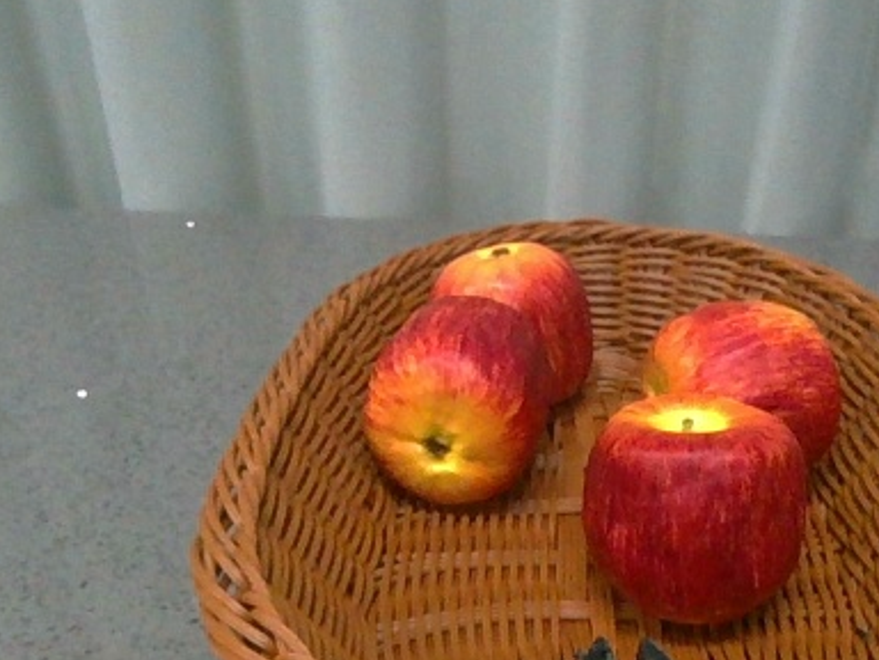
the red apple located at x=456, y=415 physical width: 6 centimeters
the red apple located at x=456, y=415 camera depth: 31 centimeters
